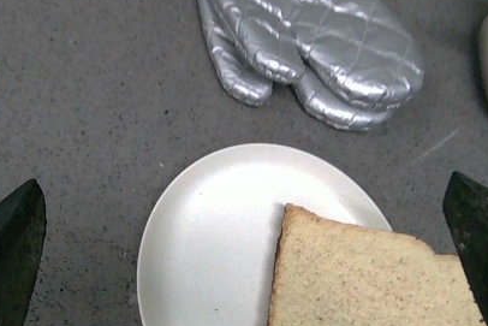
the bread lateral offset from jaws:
4.1 inches right.
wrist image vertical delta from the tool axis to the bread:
8.0 inches down.
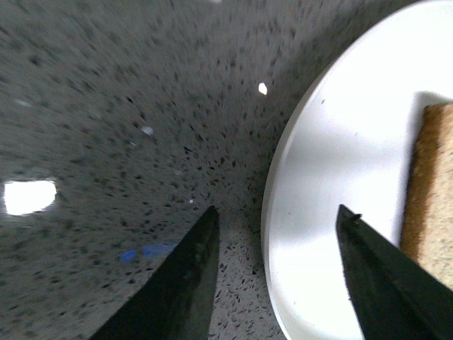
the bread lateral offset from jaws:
3.5 inches right.
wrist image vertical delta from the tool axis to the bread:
1.4 inches down.
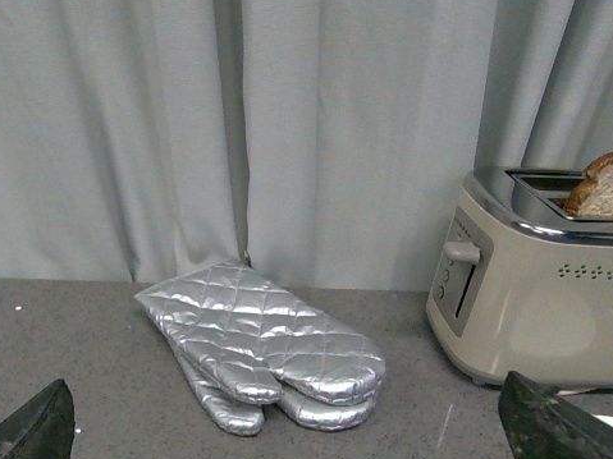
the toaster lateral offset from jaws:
10.3 inches right.
